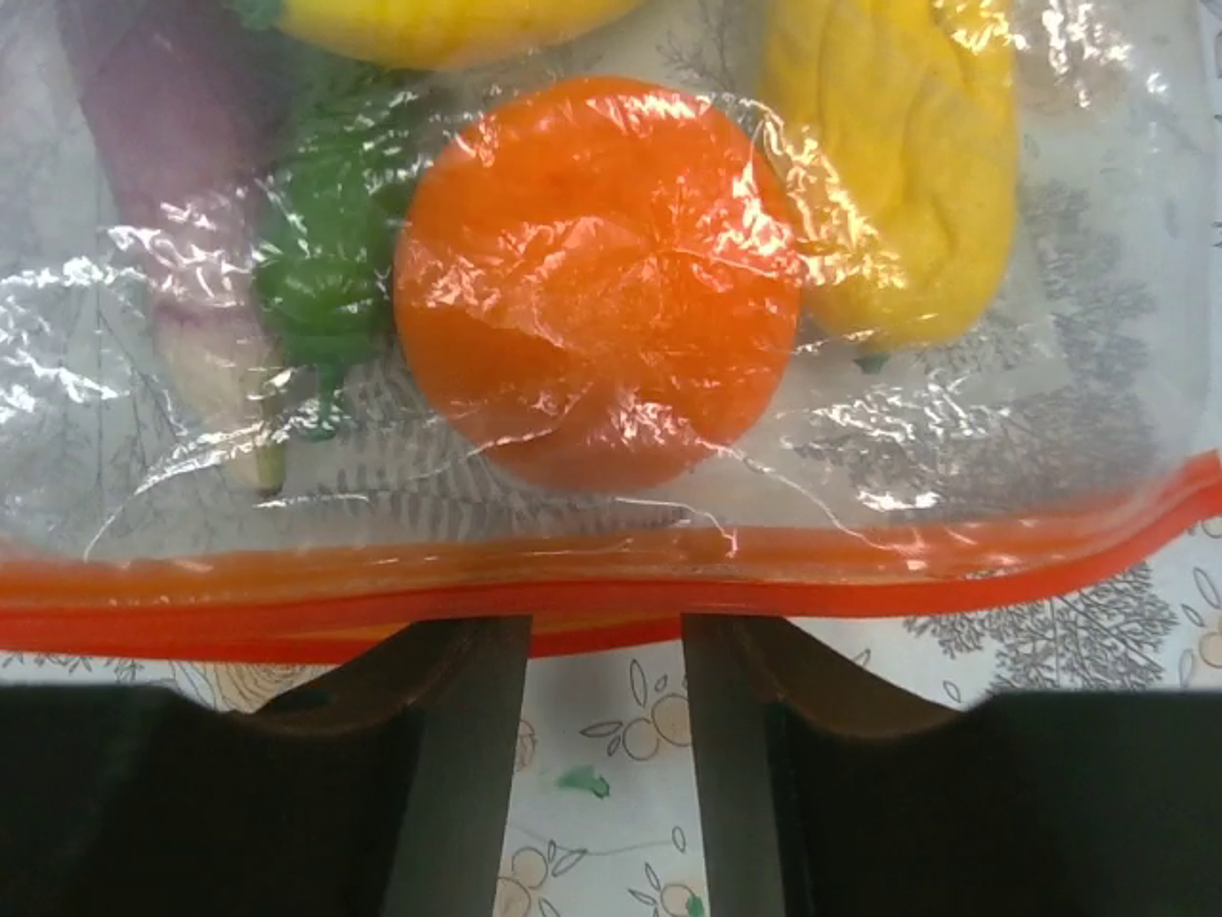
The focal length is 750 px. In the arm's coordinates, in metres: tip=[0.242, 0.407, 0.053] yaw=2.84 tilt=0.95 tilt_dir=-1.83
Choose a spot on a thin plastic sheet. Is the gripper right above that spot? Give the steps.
Thin plastic sheet: at (821, 291)
Where the gripper would land: (612, 558)
Error right in the image ≈ 0.042 m
Error up in the image ≈ 0.053 m
Image right, in the arm's axes = (cos(yaw), sin(yaw)) = (cos(2.84), sin(2.84)) = (-0.955, 0.297)
Image up, in the arm's axes = (-sin(yaw), cos(yaw)) = (-0.297, -0.955)
Move = error right × image right + error up × image up = 0.042 × (-0.955, 0.297) + 0.053 × (-0.297, -0.955) = (-0.056, -0.038) m
Goal = tip + move = (0.242, 0.407) + (-0.056, -0.038) = (0.186, 0.369) m
Length of the move = √((-0.056)² + (-0.038)²) = 0.068 m
Lined up (within 0.02 m)? 0.068 ≥ 0.02, so no
